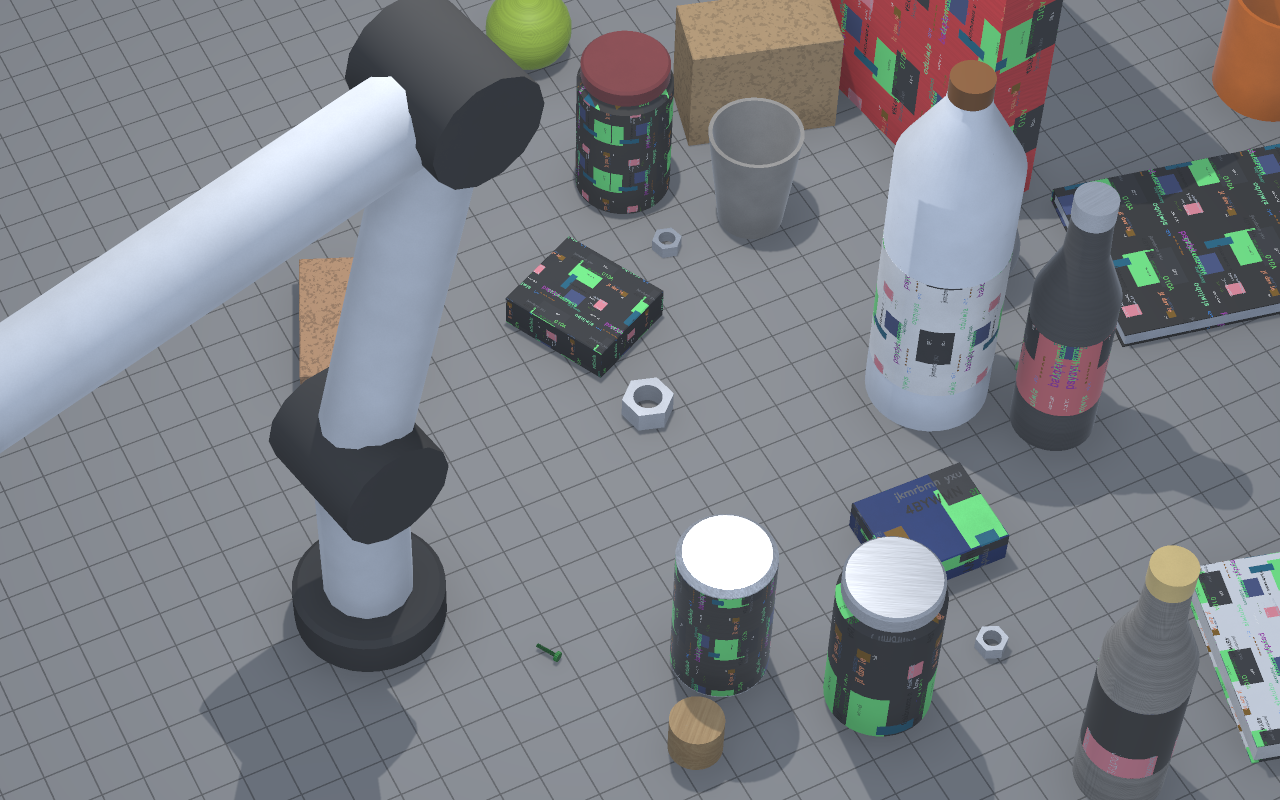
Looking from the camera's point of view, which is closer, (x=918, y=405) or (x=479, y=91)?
(x=479, y=91)

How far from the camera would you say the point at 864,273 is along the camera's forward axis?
2.27m

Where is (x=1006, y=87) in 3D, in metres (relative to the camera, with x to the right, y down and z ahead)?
(0.261, -0.223, 2.207)

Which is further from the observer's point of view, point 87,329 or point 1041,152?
point 1041,152

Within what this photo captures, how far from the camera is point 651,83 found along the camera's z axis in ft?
7.24

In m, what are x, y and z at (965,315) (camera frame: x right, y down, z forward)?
(0.219, -0.057, 2.086)

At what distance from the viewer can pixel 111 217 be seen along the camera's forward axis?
229.0 centimetres

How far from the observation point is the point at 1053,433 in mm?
2160

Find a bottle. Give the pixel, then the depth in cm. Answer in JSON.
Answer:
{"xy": [945, 257], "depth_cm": 203.8}

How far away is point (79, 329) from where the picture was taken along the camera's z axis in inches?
65.98

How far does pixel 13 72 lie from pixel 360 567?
2.009 feet

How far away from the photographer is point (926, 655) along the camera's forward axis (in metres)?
1.96

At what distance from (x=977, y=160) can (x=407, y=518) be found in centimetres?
43.1

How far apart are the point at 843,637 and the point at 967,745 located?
131 mm

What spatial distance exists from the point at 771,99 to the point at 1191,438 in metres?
0.41

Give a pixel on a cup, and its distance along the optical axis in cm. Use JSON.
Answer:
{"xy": [754, 164], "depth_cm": 229.9}

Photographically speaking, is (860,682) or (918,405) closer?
(860,682)

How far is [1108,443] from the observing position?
218.1 centimetres

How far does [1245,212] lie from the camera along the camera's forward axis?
2.30 m
